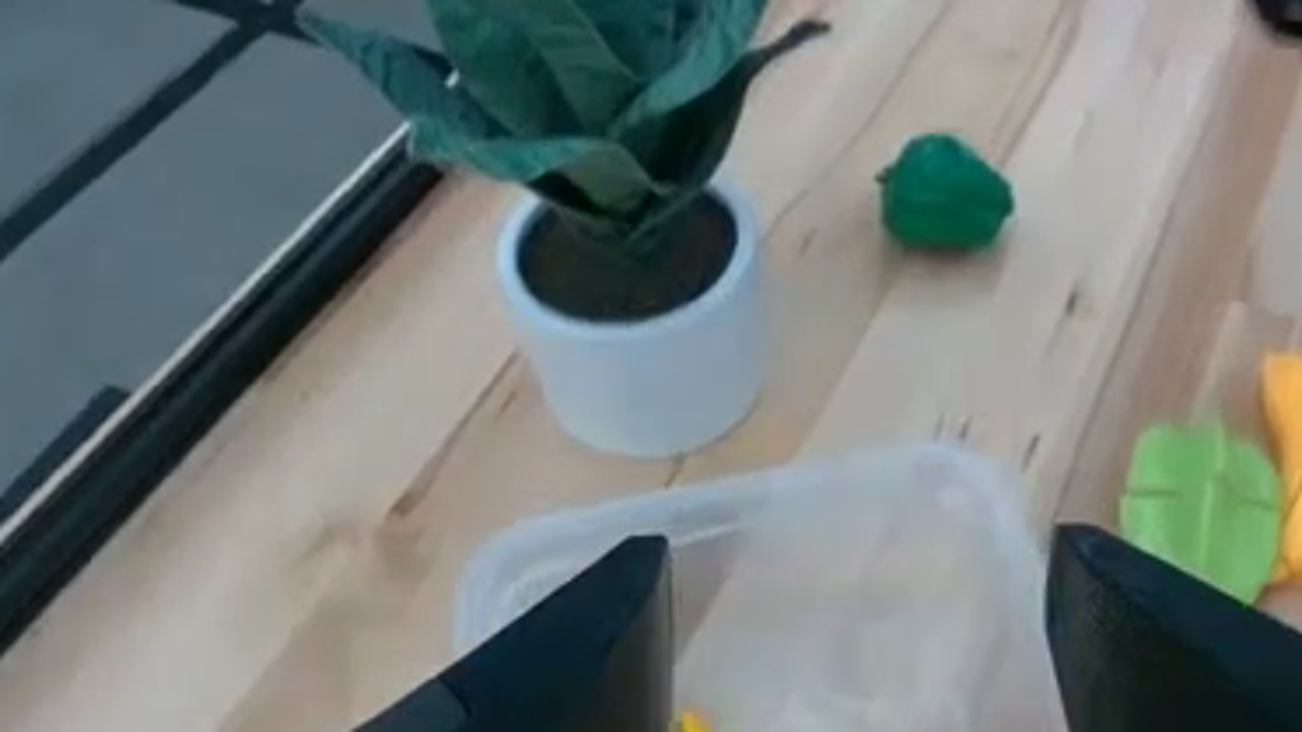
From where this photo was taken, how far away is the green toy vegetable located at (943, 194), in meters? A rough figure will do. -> The distance from the camera to the green toy vegetable located at (943, 194) is 0.47 m.
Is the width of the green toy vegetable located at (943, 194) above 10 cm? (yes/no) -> no
